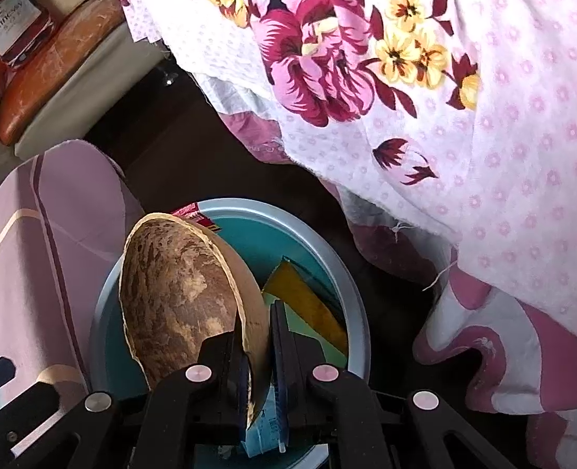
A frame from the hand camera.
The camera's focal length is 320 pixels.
depth of the bin @ (348,296)
(Unit: centimeters) Roughly is fine. -> 19 centimeters.
Depth estimate for the point at (284,261), please. (Unit: centimeters) Roughly is fine. -> It's roughly 31 centimeters from the lens.
please estimate depth for the brown coconut-shell bowl @ (180,301)
(Unit: centimeters) Roughly is fine. -> Approximately 16 centimeters.
Find the distance between the point at (3,282) and the camera. (Unit: centimeters) Roughly is fine. -> Close to 24 centimeters.
